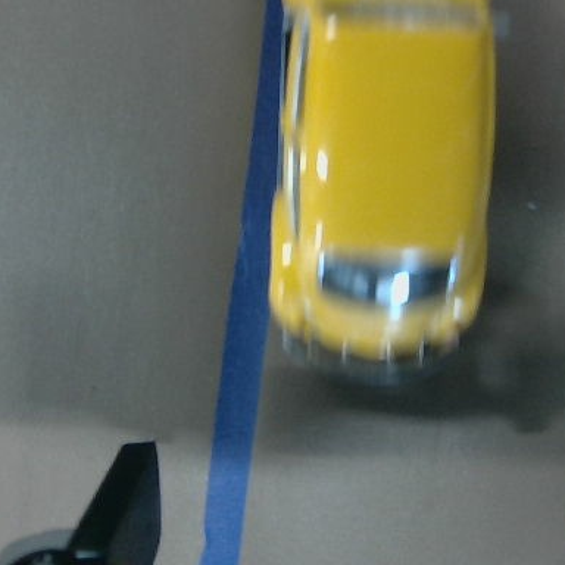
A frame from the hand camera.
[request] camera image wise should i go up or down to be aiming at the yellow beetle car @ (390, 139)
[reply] up
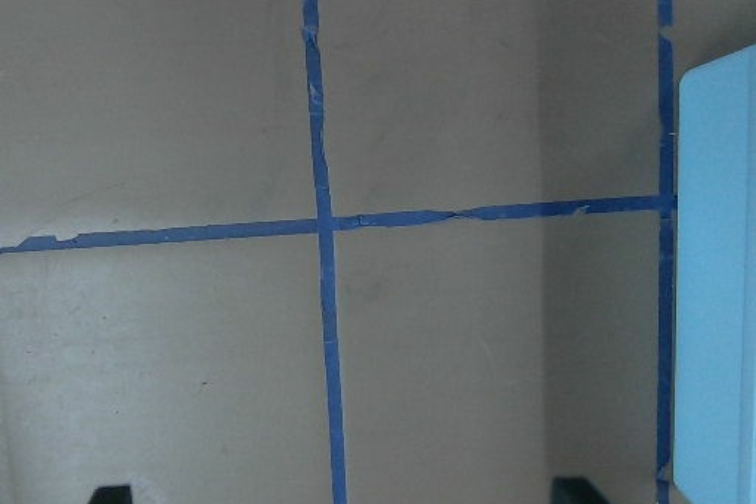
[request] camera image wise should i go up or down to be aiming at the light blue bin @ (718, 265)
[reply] up
